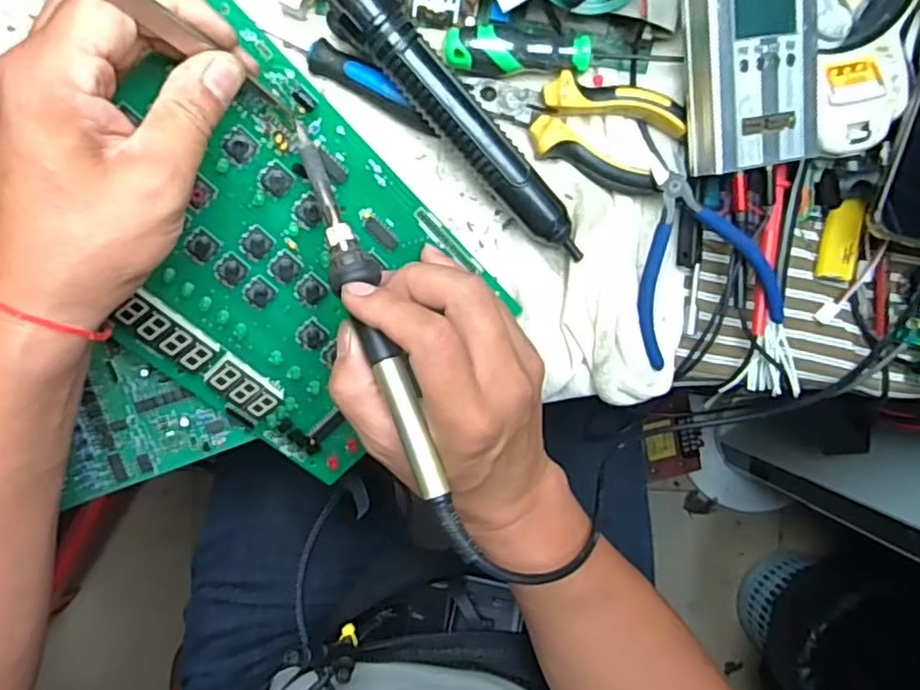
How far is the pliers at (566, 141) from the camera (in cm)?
37.2
